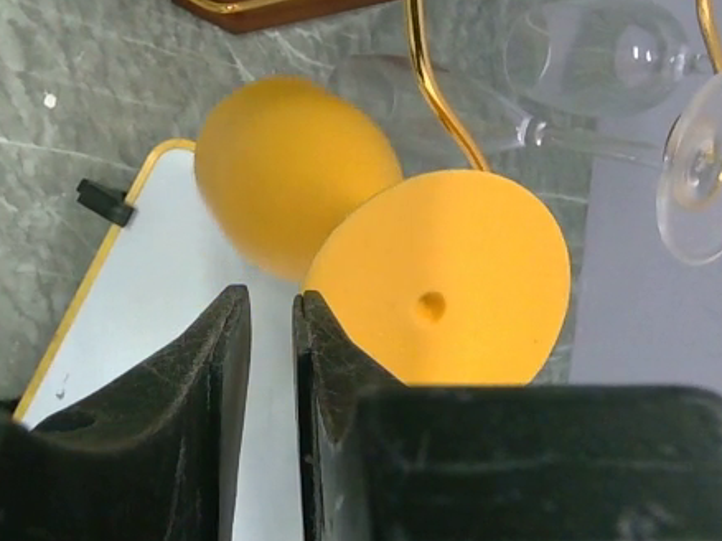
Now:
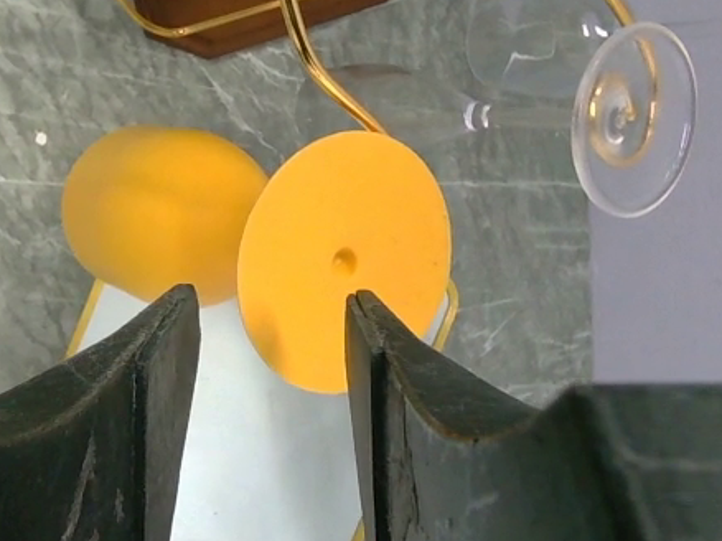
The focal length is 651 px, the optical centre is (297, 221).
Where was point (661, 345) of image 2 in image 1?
[642, 367]
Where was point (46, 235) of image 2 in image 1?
[46, 204]
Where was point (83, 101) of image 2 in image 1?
[98, 65]
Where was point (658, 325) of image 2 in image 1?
[641, 347]
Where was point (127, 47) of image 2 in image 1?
[151, 11]
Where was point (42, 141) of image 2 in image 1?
[50, 103]
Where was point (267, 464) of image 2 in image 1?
[259, 464]
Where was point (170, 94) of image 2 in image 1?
[191, 67]
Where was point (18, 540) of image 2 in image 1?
on the gripper
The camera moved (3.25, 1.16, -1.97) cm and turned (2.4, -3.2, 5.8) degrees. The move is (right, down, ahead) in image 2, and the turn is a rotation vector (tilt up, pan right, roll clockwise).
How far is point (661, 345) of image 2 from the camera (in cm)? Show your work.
Match in image 1: (642, 367)
Lens distortion: small
Corrected for the turn = (642, 367) rotated by (-2.4, 3.2, -5.8) degrees = (709, 362)
Disparity in x = 709 - 661 = 48 px
Pixels from centre = 709 - 297 = 412 px
Depth = (focal length * move right - pixels from centre * move ahead) / disparity = (651 * 3.25 - 412 * (-1.97)) / 48 = (2115.75 - (-811.64)) / 48 = 2927.39 / 48 = 61.0 cm
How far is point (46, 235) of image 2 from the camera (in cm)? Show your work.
Match in image 1: (46, 204)
Lens distortion: small
Corrected for the turn = (46, 204) rotated by (-2.4, 3.2, -5.8) degrees = (88, 254)
Disparity in x = 88 - 46 = 42 px
Pixels from centre = 88 - 297 = -209 px
Depth = (focal length * move right - pixels from centre * move ahead) / disparity = (651 * 3.25 - (-209) * (-1.97)) / 42 = (2115.75 - 411.73) / 42 = 1704.02 / 42 = 40.6 cm
